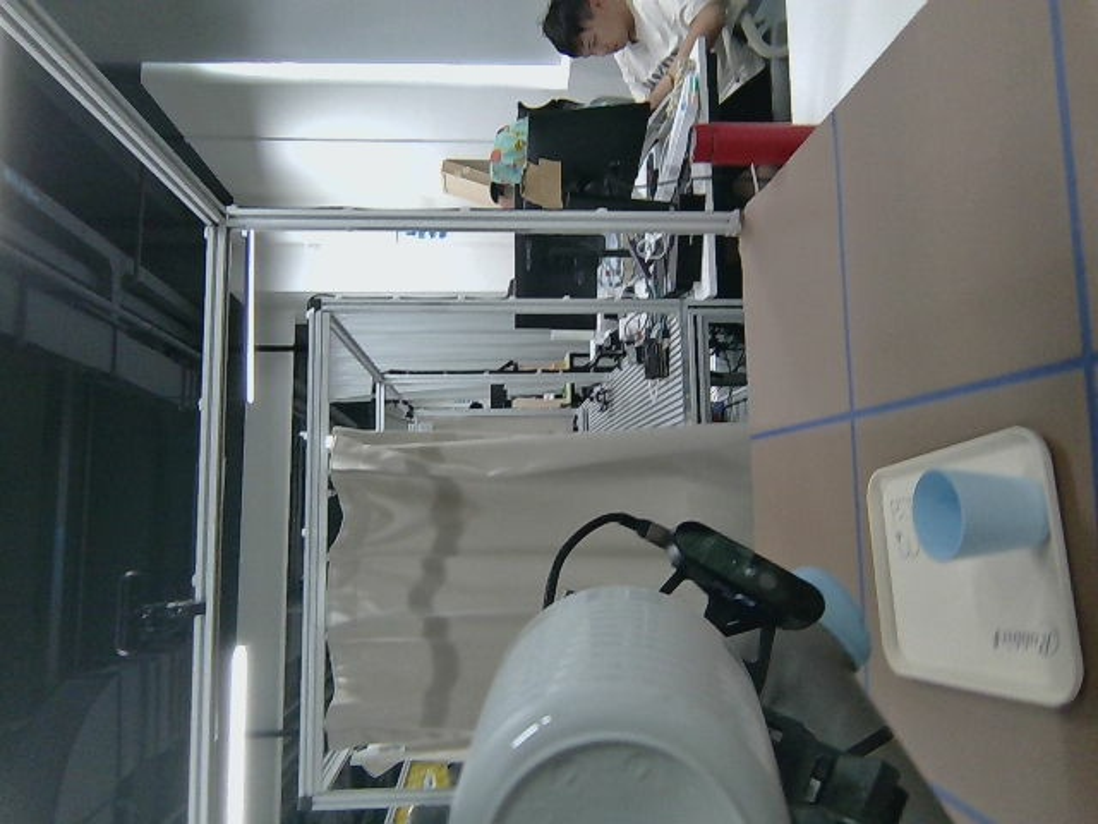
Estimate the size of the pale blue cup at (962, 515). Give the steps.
True span ≈ 10.8 cm
Opposite edges: (913, 515), (1047, 515)
Apparent span = 1047 - 913 = 134 px
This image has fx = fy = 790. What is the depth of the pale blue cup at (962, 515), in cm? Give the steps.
Distance = focal length * true span / apparent span = 790 * 10.8 / 134 = 63.7 cm
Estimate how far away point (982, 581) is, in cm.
70.0
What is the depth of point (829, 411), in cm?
101.6
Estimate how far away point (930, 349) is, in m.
0.80
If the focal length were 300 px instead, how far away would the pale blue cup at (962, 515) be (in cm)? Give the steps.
Distance = focal length * true span / apparent span = 300 * 10.8 / 134 = 24.2 cm
